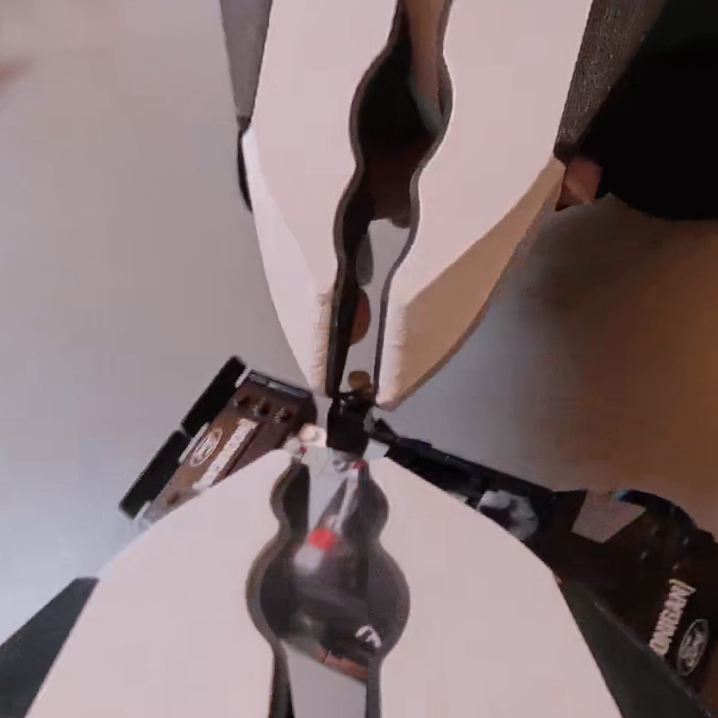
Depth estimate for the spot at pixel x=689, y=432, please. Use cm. 22.9 centimetres
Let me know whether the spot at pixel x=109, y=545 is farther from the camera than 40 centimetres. no
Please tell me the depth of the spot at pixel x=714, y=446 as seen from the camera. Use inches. 8.8 inches
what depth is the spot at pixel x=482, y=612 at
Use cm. 8.4 centimetres
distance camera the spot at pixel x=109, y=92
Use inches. 16.7 inches
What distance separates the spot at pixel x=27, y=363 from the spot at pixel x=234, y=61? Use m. 0.180 metres
